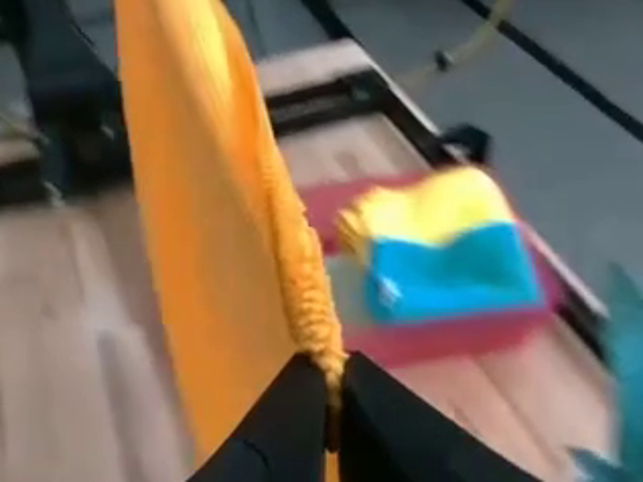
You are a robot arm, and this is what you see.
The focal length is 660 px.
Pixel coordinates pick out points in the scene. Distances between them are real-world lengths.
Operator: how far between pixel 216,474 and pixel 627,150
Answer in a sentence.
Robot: Measured point to point, pixel 216,474 and pixel 627,150 are 86.0 in apart.
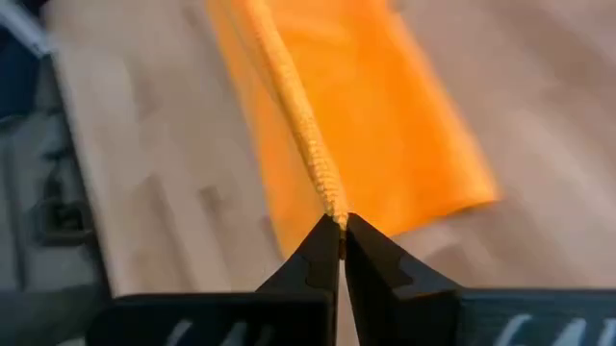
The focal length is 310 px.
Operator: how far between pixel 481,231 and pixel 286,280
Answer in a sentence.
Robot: Measured point to point, pixel 481,231 and pixel 286,280 are 8.1 in apart.
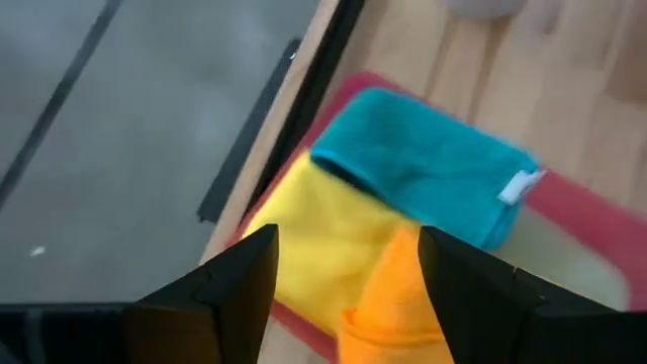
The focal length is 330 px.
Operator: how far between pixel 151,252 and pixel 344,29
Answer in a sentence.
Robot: Measured point to point, pixel 151,252 and pixel 344,29 are 42.9 in apart.
